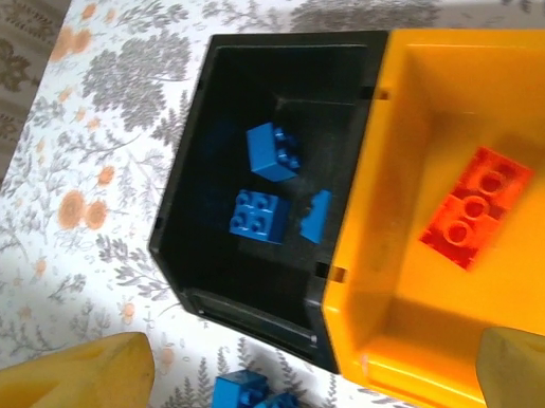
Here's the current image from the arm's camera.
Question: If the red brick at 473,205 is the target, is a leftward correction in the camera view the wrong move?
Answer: yes

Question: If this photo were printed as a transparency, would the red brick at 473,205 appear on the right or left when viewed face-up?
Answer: right

